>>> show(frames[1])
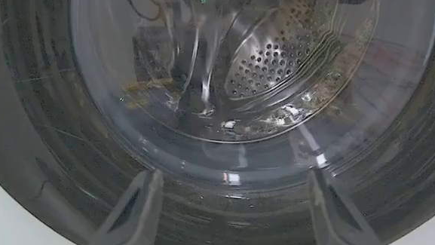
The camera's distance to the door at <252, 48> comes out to 36 cm.
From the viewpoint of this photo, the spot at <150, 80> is 35 cm away.
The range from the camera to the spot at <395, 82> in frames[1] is 36 cm.
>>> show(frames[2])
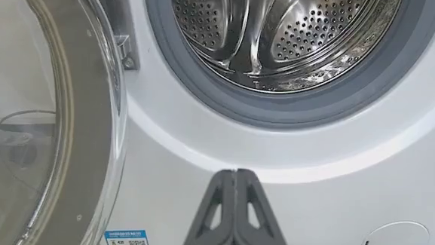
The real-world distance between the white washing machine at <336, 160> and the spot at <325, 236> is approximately 15 cm.
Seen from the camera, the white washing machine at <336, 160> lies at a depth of 52 cm.
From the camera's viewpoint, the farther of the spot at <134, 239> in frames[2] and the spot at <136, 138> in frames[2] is the spot at <134, 239> in frames[2].
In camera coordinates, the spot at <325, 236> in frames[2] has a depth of 58 cm.
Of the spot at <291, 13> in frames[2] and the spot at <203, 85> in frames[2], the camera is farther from the spot at <291, 13> in frames[2].
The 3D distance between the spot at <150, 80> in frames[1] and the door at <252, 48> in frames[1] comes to 10 cm.
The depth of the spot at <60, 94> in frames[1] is 31 cm.
